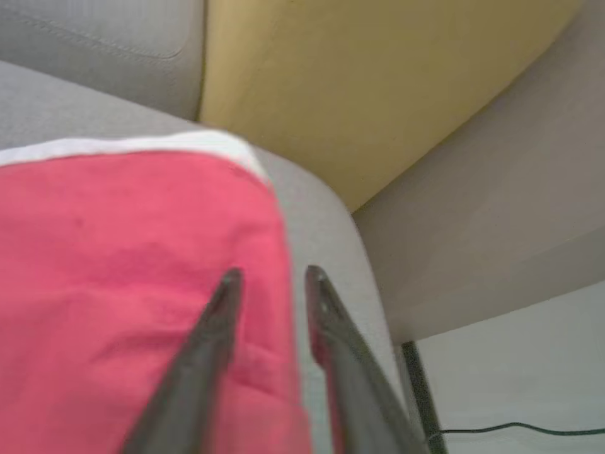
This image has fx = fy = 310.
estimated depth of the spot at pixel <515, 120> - 42 cm
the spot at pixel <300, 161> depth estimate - 41 cm
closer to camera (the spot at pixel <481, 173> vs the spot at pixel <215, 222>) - the spot at pixel <215, 222>
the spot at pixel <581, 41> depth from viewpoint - 37 cm
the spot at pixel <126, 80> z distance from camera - 35 cm
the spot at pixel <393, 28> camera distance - 30 cm
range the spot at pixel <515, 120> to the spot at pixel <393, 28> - 22 cm
